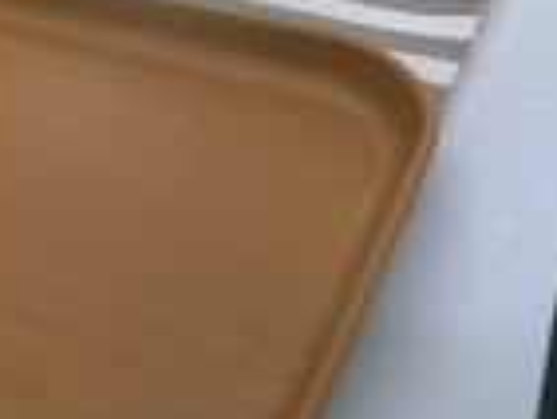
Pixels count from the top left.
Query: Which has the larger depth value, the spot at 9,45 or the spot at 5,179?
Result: spot at 9,45
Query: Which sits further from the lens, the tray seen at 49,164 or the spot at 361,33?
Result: spot at 361,33
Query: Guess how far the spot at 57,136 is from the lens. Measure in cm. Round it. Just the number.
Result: 20
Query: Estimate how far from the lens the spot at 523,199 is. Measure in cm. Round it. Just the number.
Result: 21
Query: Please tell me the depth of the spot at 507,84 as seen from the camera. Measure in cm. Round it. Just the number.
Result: 24
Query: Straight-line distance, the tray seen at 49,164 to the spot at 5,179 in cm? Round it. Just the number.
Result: 1
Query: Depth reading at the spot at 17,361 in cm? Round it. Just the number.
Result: 15
